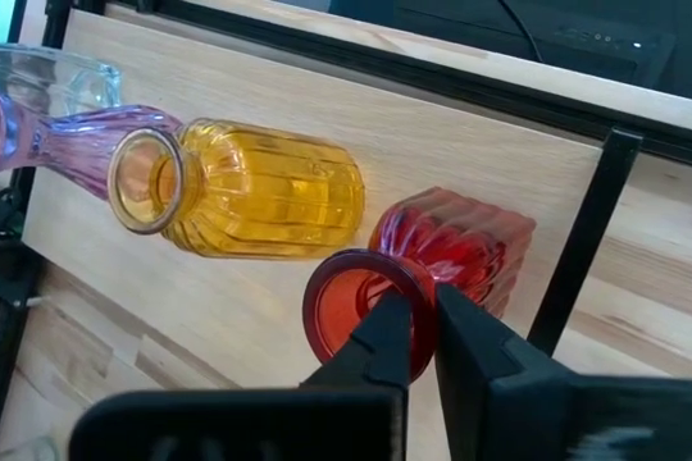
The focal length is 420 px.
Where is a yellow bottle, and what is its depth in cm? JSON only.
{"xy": [246, 191], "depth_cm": 15.2}
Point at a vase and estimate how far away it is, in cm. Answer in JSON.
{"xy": [451, 241], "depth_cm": 13.3}
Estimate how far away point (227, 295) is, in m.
0.26
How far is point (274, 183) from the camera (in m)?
0.16
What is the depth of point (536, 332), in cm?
16.2
